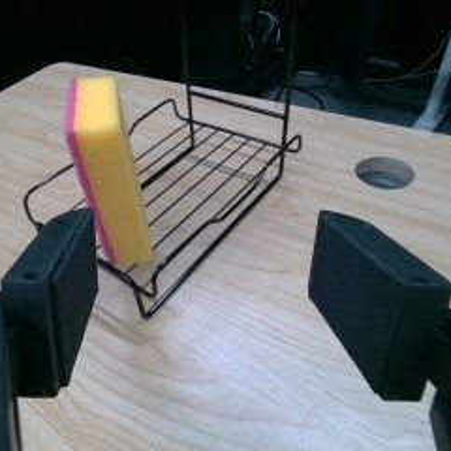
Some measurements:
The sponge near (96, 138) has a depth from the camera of 214mm.
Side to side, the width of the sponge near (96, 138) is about 33mm.
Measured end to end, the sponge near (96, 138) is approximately 122mm.
